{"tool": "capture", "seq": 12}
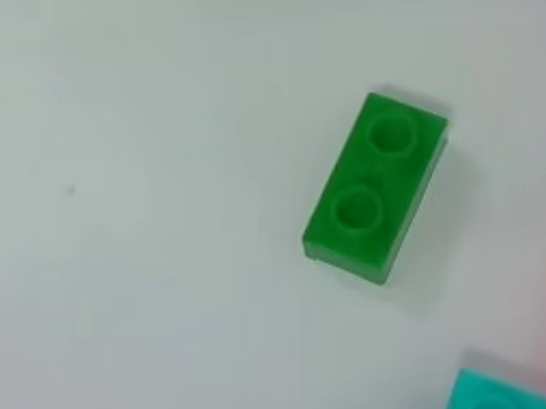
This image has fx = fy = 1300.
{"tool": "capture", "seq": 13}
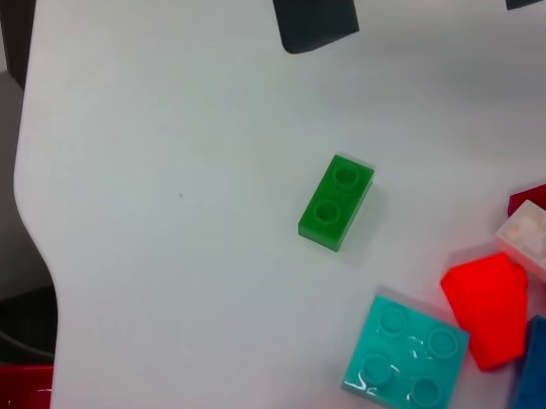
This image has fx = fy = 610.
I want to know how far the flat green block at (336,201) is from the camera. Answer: 21.6 centimetres
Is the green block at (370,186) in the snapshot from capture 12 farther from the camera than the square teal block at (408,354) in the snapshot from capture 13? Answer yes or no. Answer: yes
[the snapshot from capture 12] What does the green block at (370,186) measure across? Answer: 1.6 centimetres
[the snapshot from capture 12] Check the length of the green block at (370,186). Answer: 3.3 centimetres
